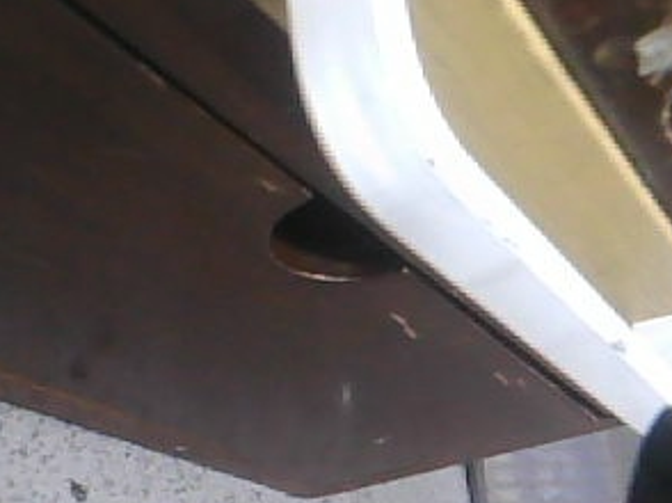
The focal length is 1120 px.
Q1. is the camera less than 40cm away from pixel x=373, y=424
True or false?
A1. true

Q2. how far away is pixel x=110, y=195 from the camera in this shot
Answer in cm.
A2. The camera is 20cm from pixel x=110, y=195.

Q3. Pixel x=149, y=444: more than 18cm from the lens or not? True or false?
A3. true

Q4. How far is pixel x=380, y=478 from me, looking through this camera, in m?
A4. Somewhere near 0.37m.

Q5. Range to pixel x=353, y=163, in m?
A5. Close to 0.14m.

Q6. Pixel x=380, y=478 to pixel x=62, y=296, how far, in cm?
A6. Roughly 17cm.

